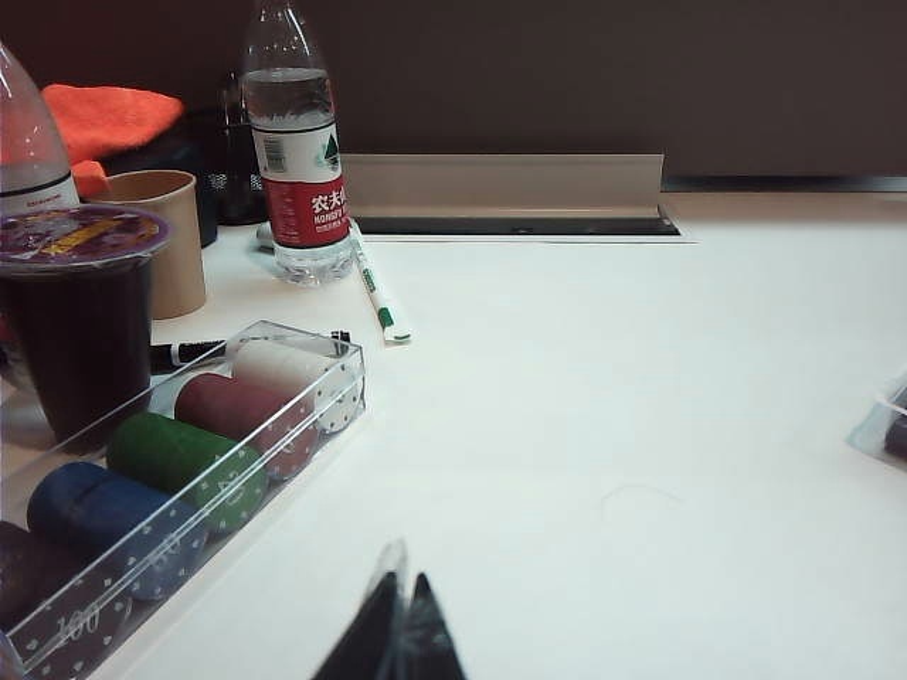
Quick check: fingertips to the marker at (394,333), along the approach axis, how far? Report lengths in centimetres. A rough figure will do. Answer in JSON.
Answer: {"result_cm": 33}
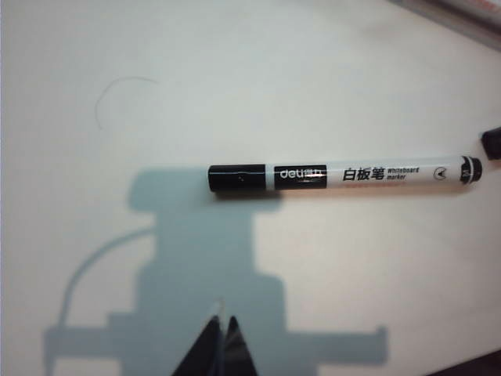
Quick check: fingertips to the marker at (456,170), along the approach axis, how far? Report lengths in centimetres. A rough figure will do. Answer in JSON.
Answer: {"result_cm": 10}
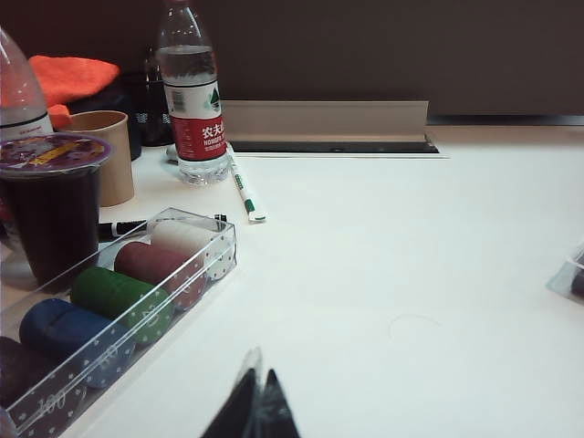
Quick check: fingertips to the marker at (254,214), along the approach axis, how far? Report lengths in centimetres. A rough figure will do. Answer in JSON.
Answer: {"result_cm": 33}
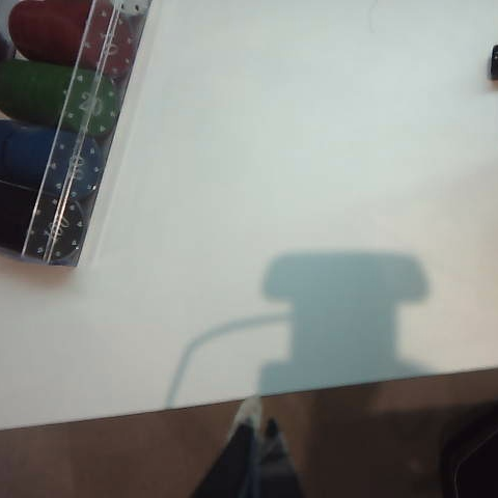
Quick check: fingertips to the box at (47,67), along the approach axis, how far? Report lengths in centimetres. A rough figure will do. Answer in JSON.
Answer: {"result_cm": 23}
